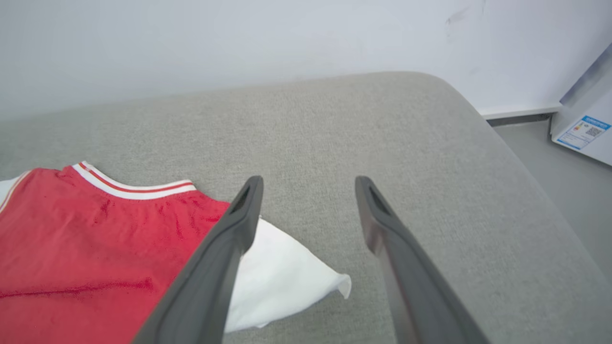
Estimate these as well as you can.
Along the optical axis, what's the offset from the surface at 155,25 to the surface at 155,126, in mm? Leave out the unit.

-101

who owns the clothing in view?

can't tell from the photo

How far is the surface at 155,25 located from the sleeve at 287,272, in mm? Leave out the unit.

502

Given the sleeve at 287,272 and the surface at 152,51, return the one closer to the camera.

sleeve at 287,272

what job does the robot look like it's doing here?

It looks like it's handling a piece of clothing, maybe to fold or flatten it.

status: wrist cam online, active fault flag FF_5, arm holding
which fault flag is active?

The active fault flag is FF_5.

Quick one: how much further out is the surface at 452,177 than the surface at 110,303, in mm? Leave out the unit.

76

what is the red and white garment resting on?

It's lying on a grey surface with a rounded corner.

